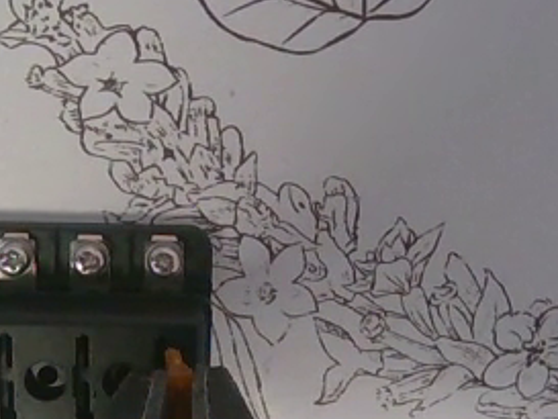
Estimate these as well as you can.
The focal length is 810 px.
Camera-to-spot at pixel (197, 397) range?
12.3 centimeters
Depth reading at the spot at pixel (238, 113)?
16.7 centimeters
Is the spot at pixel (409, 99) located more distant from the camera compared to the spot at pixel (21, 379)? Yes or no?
Yes
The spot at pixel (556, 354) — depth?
18.5 centimeters
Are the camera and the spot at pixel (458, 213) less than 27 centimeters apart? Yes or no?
Yes
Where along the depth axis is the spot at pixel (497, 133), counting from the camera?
17.5 centimeters
